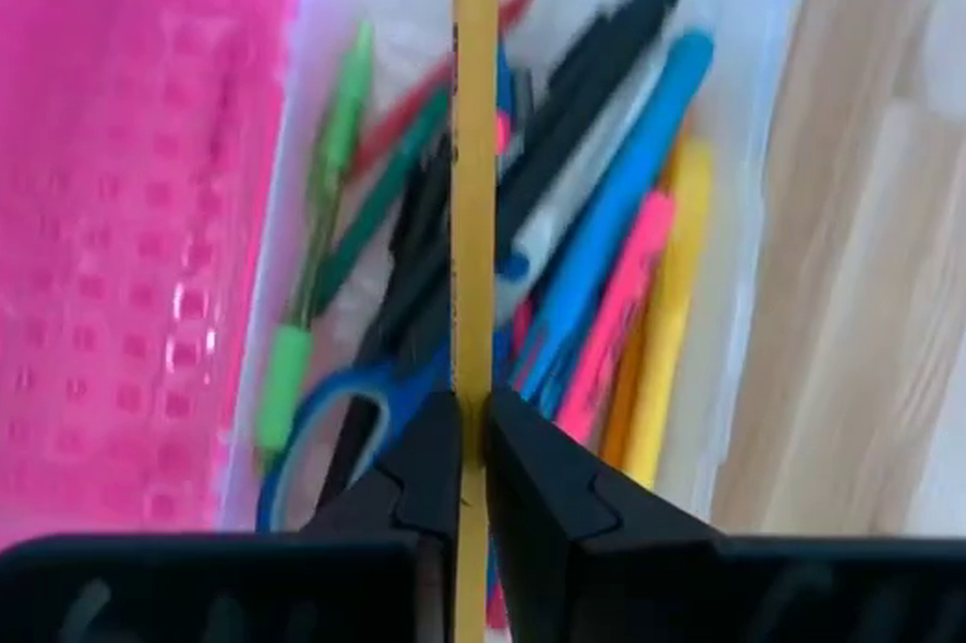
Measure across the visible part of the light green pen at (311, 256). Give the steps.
Physical size ~ 13.6 cm
Edges: (266, 456), (364, 23)
Size in pixels = sqrt((364 - 266)**2 + (456 - 23)**2) = 444 px
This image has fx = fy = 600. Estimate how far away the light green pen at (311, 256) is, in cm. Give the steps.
Depth = focal length * physical size / size in pixels = 600 * 13.6 / 444 = 18.4 cm
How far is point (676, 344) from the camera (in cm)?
17.2
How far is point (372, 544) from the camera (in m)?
0.035
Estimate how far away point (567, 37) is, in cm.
19.3
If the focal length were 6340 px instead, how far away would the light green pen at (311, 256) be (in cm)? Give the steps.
Depth = focal length * physical size / size in pixels = 6340 * 13.6 / 444 = 194.2 cm
